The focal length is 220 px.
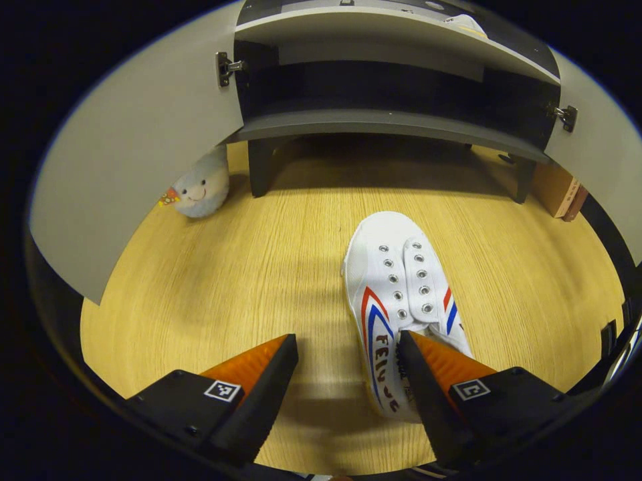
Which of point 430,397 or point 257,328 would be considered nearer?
point 430,397

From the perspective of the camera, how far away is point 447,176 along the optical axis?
32.7 cm

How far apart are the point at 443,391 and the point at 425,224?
0.236 m

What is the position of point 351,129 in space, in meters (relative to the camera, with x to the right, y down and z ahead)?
(0.032, -0.148, 0.217)

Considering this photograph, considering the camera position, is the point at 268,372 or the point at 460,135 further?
the point at 460,135

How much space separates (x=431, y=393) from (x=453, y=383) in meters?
0.012

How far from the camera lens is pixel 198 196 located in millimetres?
254

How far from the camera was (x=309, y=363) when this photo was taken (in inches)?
6.42

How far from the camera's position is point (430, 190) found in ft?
0.983

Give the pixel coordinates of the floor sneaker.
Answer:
(401,300)

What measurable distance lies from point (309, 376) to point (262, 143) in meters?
0.314

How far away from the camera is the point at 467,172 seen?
34.4 centimetres

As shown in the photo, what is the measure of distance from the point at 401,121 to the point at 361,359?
0.294 m

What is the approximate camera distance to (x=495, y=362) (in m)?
0.130

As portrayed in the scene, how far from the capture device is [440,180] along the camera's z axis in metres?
0.319

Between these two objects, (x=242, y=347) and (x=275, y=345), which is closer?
(x=275, y=345)

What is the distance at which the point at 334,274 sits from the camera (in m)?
0.221

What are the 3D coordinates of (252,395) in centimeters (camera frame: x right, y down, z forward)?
(-3.5, 8.0, 7.0)
